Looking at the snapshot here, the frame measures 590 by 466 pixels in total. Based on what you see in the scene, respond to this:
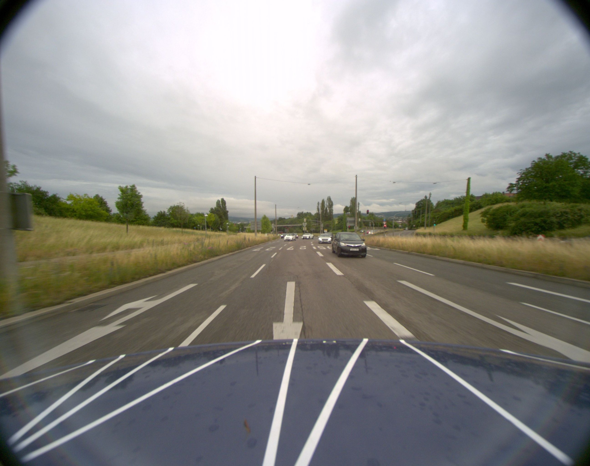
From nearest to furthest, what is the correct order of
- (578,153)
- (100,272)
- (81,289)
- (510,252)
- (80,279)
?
(81,289)
(80,279)
(100,272)
(510,252)
(578,153)

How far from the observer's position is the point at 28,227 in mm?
4987

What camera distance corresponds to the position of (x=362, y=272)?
27.6 ft

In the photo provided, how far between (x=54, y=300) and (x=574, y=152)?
6909 centimetres

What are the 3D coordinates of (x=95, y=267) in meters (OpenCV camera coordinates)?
(-6.66, 1.05, 6.87)

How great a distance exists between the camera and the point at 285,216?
5494cm

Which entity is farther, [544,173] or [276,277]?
[544,173]

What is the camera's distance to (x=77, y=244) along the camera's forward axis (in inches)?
494

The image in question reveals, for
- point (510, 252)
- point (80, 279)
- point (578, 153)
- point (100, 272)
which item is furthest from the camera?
point (578, 153)

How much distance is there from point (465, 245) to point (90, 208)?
7078 centimetres

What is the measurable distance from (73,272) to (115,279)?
121 centimetres

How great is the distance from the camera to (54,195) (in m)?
47.1

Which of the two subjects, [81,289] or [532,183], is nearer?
[81,289]

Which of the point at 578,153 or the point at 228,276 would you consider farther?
the point at 578,153

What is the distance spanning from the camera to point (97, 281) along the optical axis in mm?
5902

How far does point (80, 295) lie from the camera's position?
510cm

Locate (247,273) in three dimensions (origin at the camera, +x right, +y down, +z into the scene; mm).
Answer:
(-2089, 1637, 8825)

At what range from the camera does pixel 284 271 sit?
897 cm

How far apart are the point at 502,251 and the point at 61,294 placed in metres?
15.6

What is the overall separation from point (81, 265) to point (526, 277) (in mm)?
15391

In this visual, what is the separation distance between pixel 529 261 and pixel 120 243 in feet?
76.1

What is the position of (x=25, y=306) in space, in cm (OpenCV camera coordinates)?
(-558, 146, 427)

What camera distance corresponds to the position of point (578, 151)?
38.2 meters
